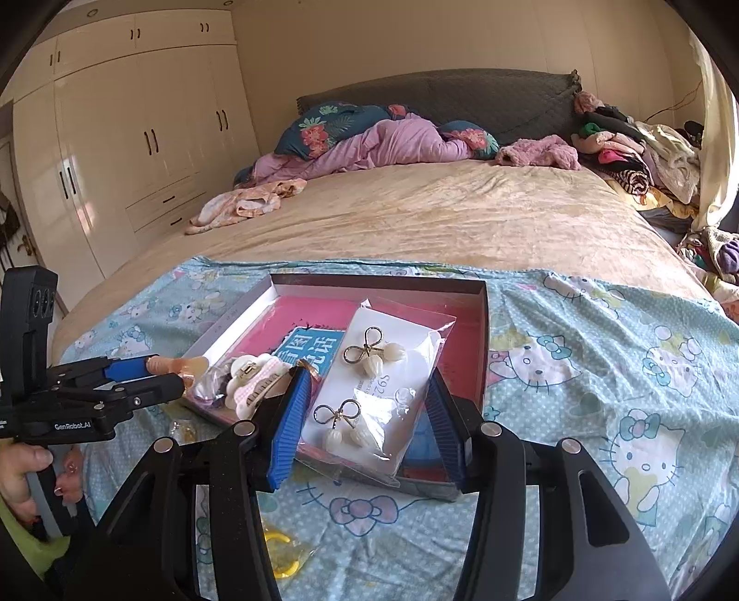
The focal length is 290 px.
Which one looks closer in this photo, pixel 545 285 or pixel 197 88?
pixel 545 285

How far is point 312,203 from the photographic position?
901 millimetres

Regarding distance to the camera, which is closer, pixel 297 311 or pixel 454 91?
pixel 297 311

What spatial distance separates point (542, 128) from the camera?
1286mm

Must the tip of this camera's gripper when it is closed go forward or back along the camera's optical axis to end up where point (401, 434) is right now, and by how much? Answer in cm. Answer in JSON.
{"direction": "back", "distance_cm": 2.7}

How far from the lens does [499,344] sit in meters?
0.266

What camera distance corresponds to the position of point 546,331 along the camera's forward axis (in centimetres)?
26.4

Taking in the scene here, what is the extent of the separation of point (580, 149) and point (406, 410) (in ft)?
6.136

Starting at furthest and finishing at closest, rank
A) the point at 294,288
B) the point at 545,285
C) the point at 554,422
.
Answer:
1. the point at 294,288
2. the point at 545,285
3. the point at 554,422

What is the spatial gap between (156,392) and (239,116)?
308.1 cm

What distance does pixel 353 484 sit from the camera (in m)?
0.176

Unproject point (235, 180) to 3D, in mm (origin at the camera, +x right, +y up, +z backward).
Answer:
(-749, 699, -1378)

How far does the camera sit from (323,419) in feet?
0.338

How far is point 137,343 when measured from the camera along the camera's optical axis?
0.384m

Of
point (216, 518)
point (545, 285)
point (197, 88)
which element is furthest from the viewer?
point (197, 88)

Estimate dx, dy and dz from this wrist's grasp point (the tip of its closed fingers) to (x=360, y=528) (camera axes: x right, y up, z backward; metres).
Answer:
(-0.006, -0.115, -0.018)

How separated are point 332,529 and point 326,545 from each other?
0.014 meters

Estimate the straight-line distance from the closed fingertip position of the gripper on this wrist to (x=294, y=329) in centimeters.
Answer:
23.4

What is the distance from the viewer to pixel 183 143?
176.3 cm

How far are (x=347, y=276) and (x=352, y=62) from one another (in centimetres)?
232.9

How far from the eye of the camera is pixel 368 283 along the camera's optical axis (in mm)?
357

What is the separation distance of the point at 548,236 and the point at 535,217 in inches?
4.50

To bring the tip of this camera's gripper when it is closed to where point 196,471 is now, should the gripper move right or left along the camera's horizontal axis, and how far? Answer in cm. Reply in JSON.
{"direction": "left", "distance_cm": 4.8}

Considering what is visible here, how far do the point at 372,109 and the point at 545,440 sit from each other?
5.603 ft

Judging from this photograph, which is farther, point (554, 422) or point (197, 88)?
point (197, 88)

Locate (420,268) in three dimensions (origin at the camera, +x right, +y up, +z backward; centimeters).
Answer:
(8.0, 5.2, -41.4)

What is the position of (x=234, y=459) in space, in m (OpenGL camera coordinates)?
(-0.035, -0.041, -0.060)
